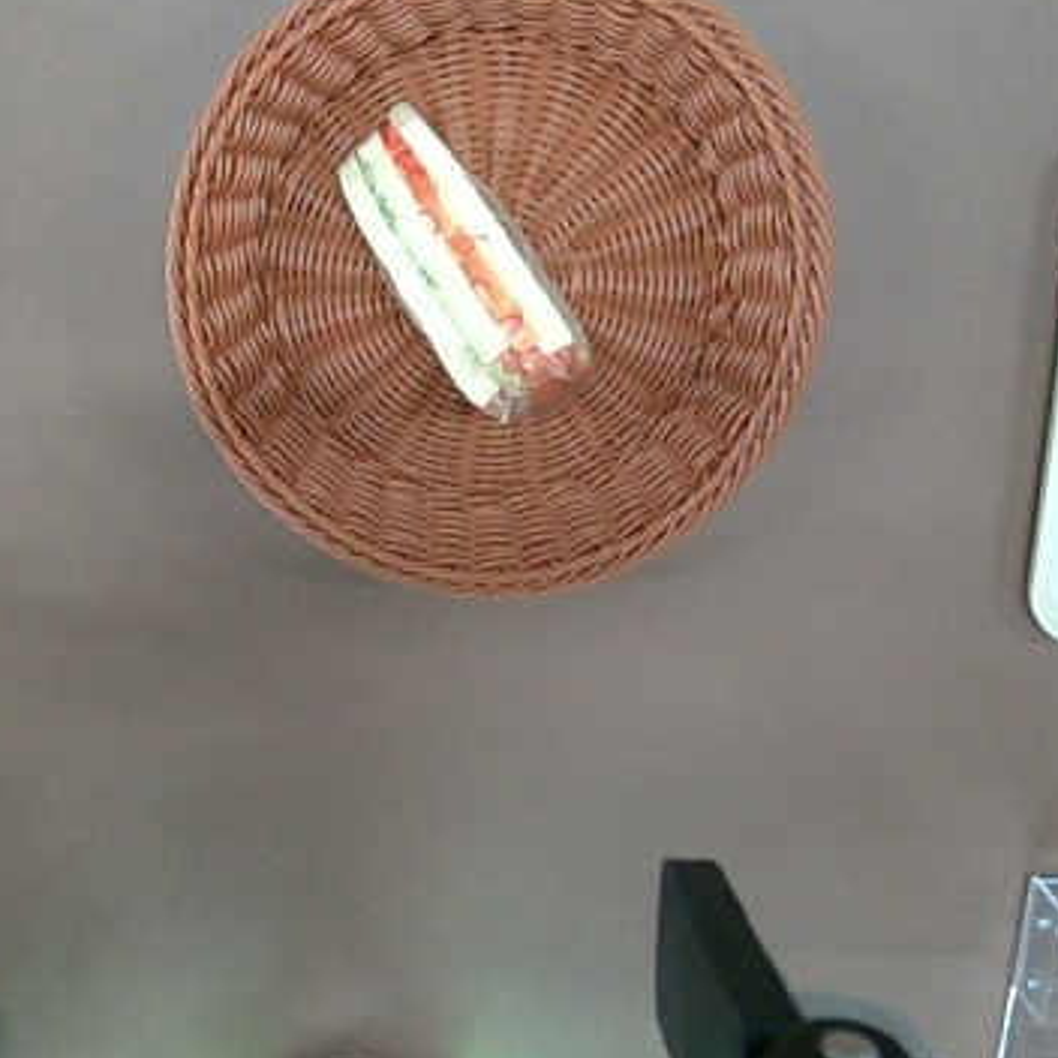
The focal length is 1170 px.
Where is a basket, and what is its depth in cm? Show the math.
Position in the image: (632, 127)
Edge pixels: (169, 261), (828, 261)
Apparent size = 828 − 169 = 659 px
True size ≈ 28.8 cm
Depth = focal length × true size ÷ apparent size = 1170 × 28.8 ÷ 659 = 51.1 cm
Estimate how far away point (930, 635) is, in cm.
61.9
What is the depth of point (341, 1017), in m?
0.706
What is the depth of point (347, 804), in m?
0.661
